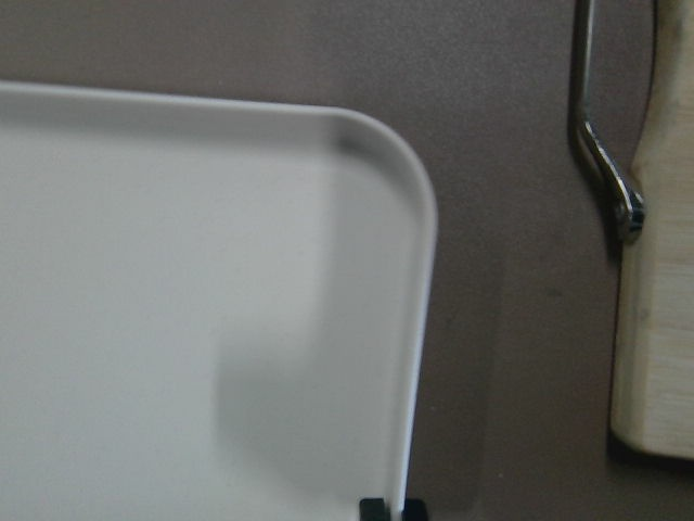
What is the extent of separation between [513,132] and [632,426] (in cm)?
8.9

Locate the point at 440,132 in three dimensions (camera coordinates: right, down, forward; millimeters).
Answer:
(28, -38, 153)

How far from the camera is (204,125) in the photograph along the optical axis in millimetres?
164

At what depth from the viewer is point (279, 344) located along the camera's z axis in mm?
160

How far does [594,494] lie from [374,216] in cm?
10.3

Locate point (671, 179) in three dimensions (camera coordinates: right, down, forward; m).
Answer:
(0.087, -0.021, 0.135)

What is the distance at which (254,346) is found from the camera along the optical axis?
161 mm

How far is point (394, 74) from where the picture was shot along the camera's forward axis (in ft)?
0.51

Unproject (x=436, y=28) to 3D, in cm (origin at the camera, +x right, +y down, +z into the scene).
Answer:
(2.7, -7.1, 15.5)

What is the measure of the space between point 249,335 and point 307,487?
0.05m

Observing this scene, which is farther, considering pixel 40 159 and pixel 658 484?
pixel 40 159

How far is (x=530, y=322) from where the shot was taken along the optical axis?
0.483ft

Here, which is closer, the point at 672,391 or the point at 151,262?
the point at 672,391

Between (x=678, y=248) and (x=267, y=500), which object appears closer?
(x=678, y=248)

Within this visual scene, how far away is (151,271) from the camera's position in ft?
0.54

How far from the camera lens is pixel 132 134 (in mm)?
167

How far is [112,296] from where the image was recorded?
16.6cm

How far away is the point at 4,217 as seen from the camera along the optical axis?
0.562 ft

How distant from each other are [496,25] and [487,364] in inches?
4.02

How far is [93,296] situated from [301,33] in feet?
0.36

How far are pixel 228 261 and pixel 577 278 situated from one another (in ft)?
0.35
